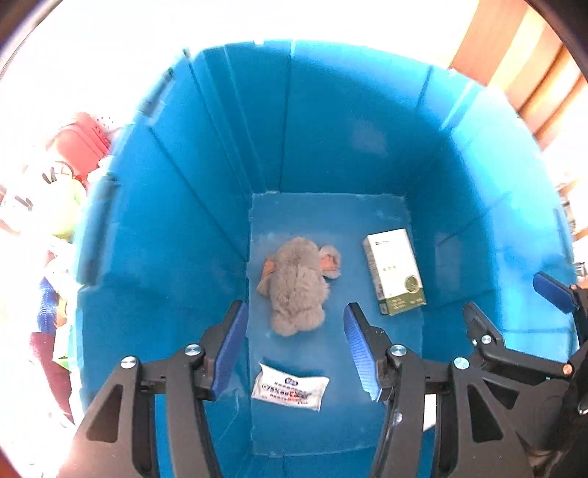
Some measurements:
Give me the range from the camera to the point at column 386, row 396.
The estimated depth of the point at column 386, row 396 from the camera is 6.5 centimeters.

